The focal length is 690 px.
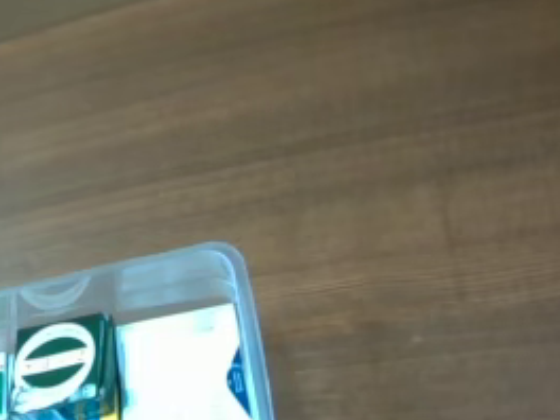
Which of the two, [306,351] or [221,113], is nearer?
[306,351]

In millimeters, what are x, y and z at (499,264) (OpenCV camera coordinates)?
(138, 35, 475)

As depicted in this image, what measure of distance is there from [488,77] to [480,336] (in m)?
0.21

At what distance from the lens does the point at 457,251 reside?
0.48 meters

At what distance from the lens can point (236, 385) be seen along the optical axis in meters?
0.41

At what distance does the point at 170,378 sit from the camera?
416mm

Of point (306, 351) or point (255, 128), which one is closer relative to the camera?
point (306, 351)

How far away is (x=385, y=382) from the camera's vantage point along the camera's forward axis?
0.44m

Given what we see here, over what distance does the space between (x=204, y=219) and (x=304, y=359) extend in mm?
137

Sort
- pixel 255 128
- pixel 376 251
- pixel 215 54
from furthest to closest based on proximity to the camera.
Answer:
pixel 215 54 → pixel 255 128 → pixel 376 251

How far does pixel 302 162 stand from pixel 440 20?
0.569 feet

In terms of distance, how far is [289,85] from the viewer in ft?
1.93

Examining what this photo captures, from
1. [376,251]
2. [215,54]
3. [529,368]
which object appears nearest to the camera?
[529,368]

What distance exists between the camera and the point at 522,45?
57.0 cm

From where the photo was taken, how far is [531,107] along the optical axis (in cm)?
53.7

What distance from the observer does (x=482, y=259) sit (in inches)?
18.85

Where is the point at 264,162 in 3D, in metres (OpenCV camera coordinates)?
(-0.015, -0.038, 0.551)

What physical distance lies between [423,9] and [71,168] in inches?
12.93

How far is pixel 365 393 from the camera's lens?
0.44m

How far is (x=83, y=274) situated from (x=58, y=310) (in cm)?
4.1

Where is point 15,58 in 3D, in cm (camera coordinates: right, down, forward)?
(-27.2, -15.7, 67.5)

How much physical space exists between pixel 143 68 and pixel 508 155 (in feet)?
1.05

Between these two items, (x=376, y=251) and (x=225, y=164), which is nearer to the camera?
(x=376, y=251)
